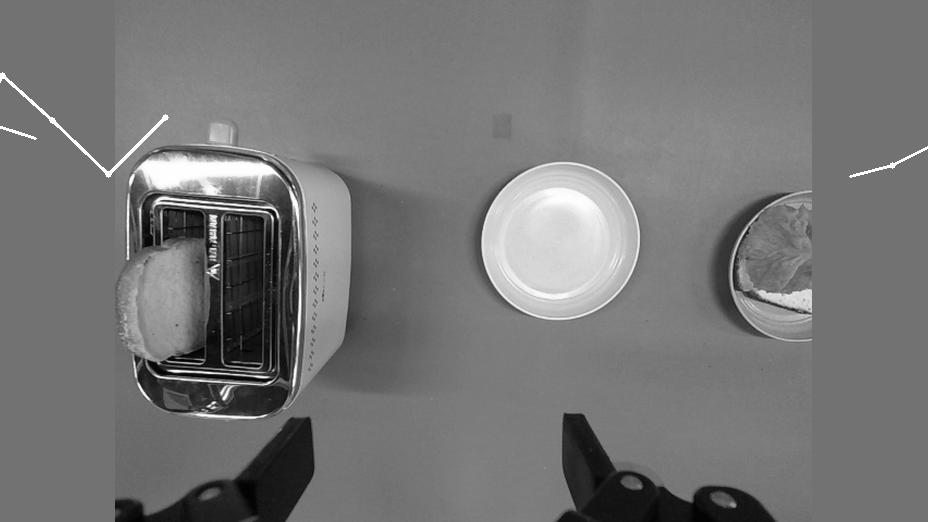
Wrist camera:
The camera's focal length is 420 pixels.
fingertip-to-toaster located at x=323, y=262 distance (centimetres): 29.5
